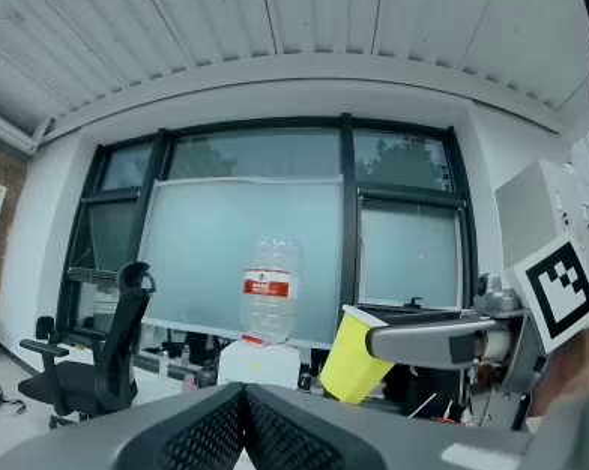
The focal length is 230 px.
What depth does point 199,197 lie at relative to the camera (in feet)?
5.564

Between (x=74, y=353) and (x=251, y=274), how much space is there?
5.619 ft

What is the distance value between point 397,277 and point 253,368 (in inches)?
45.17

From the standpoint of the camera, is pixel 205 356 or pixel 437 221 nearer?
pixel 205 356

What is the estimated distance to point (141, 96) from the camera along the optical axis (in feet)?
5.268

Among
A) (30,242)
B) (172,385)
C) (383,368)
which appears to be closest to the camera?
(383,368)

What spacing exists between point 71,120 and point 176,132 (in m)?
1.283

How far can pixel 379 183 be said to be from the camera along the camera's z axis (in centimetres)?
158.8

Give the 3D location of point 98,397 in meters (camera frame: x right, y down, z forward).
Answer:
(-0.793, 0.660, 0.557)

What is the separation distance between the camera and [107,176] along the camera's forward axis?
188.4 centimetres

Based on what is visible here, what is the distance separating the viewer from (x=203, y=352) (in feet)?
4.634

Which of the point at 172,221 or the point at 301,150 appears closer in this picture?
the point at 172,221

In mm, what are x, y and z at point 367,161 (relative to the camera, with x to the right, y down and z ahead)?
(556, -559, 1756)

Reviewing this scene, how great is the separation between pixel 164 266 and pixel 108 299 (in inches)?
28.05

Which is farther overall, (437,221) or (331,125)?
(331,125)

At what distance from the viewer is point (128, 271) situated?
2.813 feet

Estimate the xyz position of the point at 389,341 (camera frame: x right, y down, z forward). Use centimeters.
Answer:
(7.5, 7.6, 15.8)

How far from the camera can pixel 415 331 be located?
0.494ft

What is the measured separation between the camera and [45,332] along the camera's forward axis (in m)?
1.095

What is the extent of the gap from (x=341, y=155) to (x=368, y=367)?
5.657ft

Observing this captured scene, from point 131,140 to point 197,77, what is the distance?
977mm

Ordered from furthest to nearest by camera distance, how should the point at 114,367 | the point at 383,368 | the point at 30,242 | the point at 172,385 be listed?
1. the point at 30,242
2. the point at 172,385
3. the point at 114,367
4. the point at 383,368

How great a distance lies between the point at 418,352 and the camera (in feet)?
0.486
